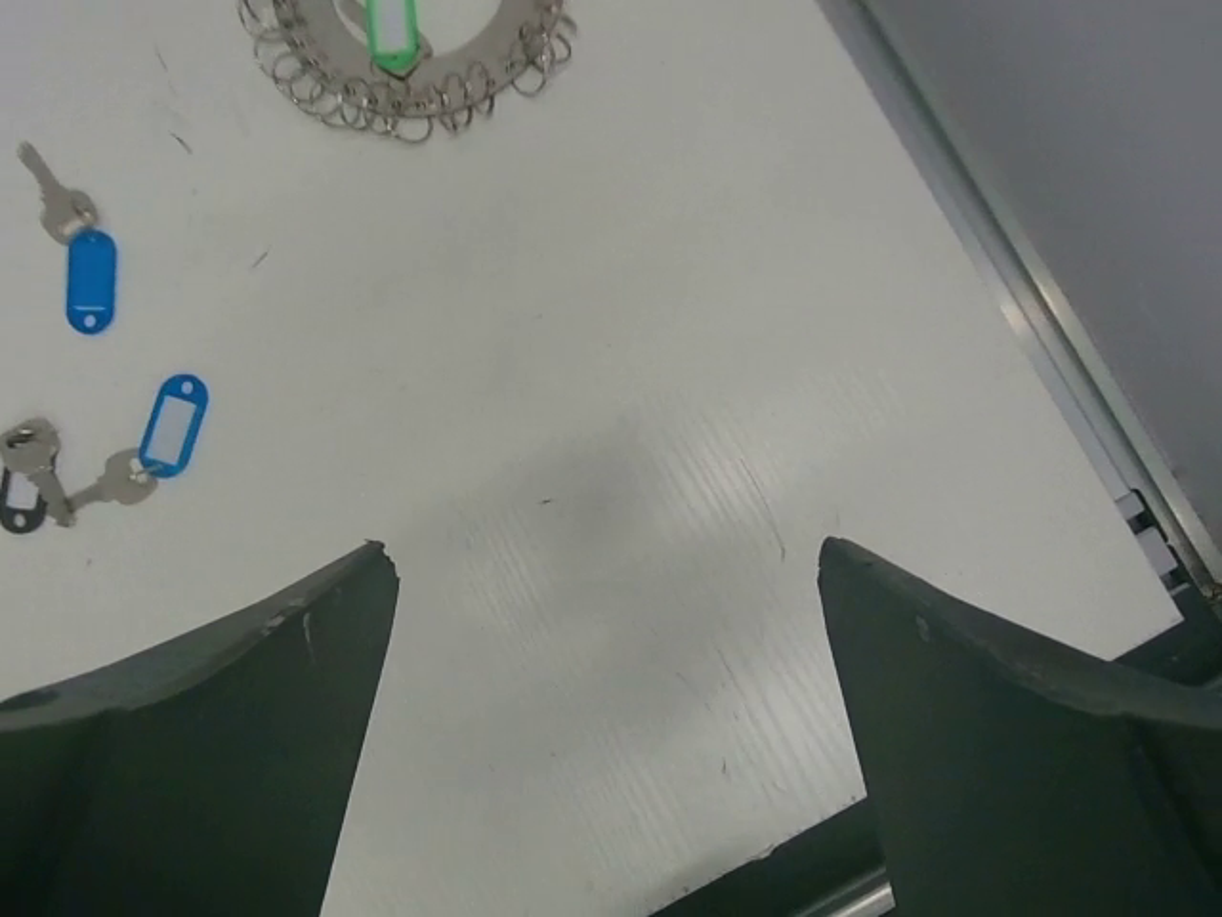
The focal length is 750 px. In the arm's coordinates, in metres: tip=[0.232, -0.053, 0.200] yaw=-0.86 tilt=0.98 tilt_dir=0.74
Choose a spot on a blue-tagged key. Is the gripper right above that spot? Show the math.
Blue-tagged key: pixel (180, 409)
Spot straight below the gripper: (629, 547)
Gap right in the image ≈ -0.205 m
Gap up in the image ≈ 0.063 m
Image right, in the arm's axes = (cos(yaw), sin(yaw)) = (cos(-0.86), sin(-0.86)) = (0.652, -0.758)
Image up, in the arm's axes = (-sin(yaw), cos(yaw)) = (0.758, 0.652)
Move = gap right × image right + gap up × image up = -0.205 × (0.652, -0.758) + 0.063 × (0.758, 0.652) = (-0.086, 0.196) m
Goal = tip + move = (0.232, -0.053) + (-0.086, 0.196) = (0.146, 0.143) m
Length of the move = √((-0.086)² + 0.196²) = 0.214 m
Lined up (within 0.02 m)? 0.214 ≥ 0.02, so no
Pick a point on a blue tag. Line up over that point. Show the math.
Blue tag: pixel (90, 249)
Spot straight below the gripper: (629, 547)
Gap right in the image ≈ -0.249 m
Gap up in the image ≈ 0.137 m
Image right, in the arm's axes = (cos(yaw), sin(yaw)) = (cos(-0.86), sin(-0.86)) = (0.652, -0.758)
Image up, in the arm's axes = (-sin(yaw), cos(yaw)) = (0.758, 0.652)
Move = gap right × image right + gap up × image up = -0.249 × (0.652, -0.758) + 0.137 × (0.758, 0.652) = (-0.059, 0.278) m
Goal = tip + move = (0.232, -0.053) + (-0.059, 0.278) = (0.173, 0.225) m
Length of the move = √((-0.059)² + 0.278²) = 0.284 m
Lined up already (within 0.02 m)? 0.284 ≥ 0.02, so no
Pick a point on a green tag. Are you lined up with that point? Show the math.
Green tag: pixel (392, 29)
Spot straight below the gripper: (629, 547)
Gap right in the image ≈ -0.108 m
Gap up in the image ≈ 0.238 m
Image right, in the arm's axes = (cos(yaw), sin(yaw)) = (cos(-0.86), sin(-0.86)) = (0.652, -0.758)
Image up, in the arm's axes = (-sin(yaw), cos(yaw)) = (0.758, 0.652)
Move = gap right × image right + gap up × image up = -0.108 × (0.652, -0.758) + 0.238 × (0.758, 0.652) = (0.110, 0.237) m
Goal = tip + move = (0.232, -0.053) + (0.110, 0.237) = (0.342, 0.184) m
Length of the move = √(0.110² + 0.237²) = 0.261 m
Lined up (within 0.02 m)? 0.261 ≥ 0.02, so no
